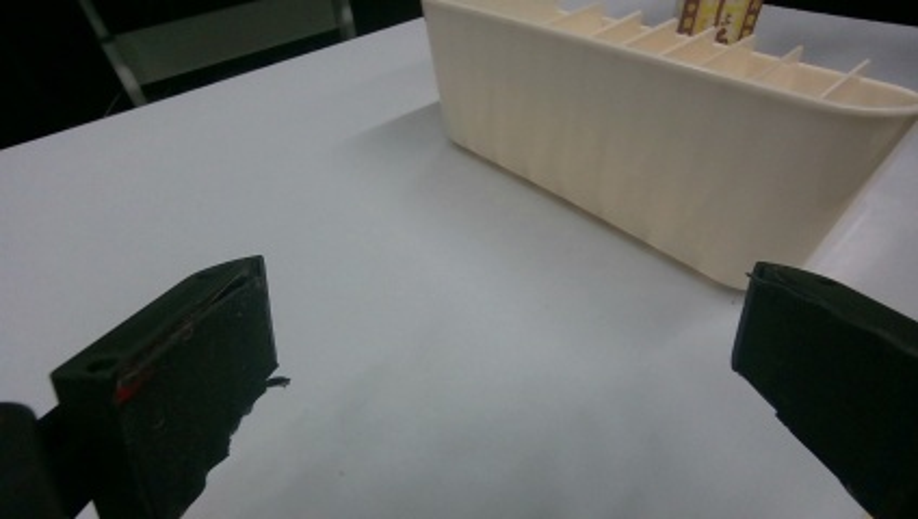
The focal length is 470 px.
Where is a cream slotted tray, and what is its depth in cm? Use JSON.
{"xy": [715, 143], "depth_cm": 17.1}
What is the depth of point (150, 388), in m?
0.060
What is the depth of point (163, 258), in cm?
24.8
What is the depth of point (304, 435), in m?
0.171
